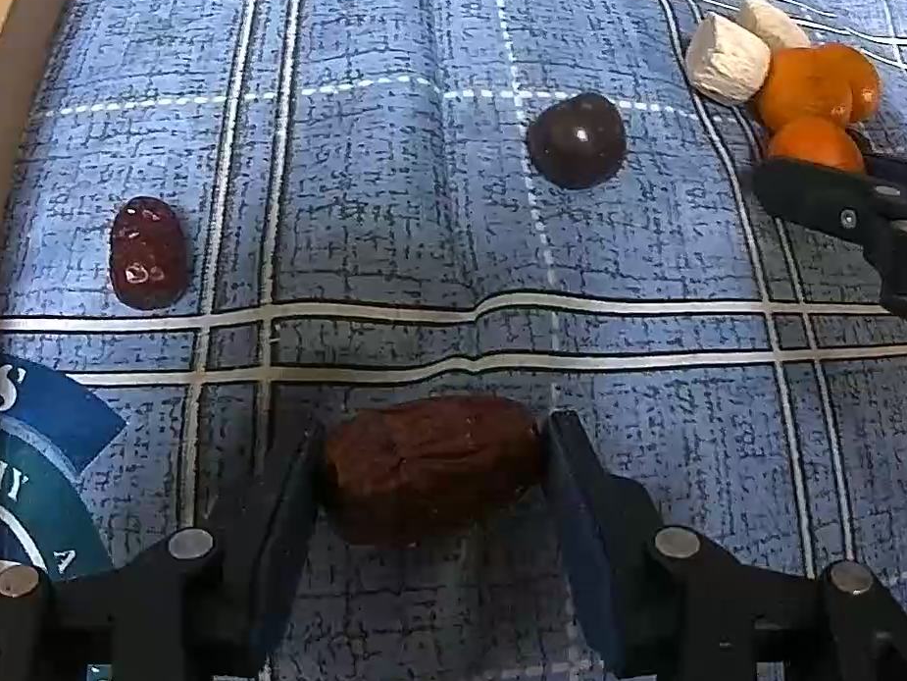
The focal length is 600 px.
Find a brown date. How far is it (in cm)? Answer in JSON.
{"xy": [433, 467], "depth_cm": 10.0}
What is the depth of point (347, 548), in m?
0.114
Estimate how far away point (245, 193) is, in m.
0.150
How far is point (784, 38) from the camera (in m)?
0.183
